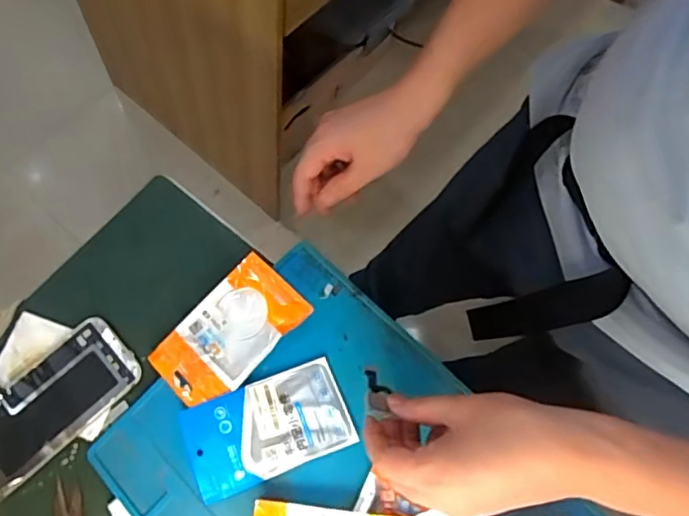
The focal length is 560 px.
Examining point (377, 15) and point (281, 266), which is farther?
point (377, 15)

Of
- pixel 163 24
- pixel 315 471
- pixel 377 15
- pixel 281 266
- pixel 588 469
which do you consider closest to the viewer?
pixel 588 469

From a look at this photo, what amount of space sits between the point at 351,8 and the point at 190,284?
964mm

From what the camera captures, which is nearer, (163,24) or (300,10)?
(300,10)

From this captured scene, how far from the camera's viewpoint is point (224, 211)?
4.330 ft

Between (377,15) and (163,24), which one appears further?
(377,15)

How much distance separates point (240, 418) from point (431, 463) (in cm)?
15.3

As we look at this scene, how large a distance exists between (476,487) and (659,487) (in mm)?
93

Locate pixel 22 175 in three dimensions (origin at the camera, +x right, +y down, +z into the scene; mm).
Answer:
(-831, -211, 1360)

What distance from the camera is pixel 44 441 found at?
42.7 cm

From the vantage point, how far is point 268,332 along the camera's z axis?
452mm

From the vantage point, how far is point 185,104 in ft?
3.698

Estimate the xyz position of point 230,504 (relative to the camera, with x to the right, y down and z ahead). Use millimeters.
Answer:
(-85, 180, 415)

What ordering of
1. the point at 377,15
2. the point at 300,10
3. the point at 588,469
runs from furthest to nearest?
the point at 377,15 → the point at 300,10 → the point at 588,469

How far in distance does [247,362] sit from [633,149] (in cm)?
30.4

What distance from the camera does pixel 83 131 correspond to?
1.467 meters

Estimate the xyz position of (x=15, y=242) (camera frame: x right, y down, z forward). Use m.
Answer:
(-0.842, -0.037, 1.355)

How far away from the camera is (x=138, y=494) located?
416 mm

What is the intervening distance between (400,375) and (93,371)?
0.820 ft

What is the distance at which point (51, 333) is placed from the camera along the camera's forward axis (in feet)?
1.477

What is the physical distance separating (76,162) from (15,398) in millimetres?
1176

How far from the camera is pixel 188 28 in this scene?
936 mm

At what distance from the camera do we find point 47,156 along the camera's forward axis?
140.2cm
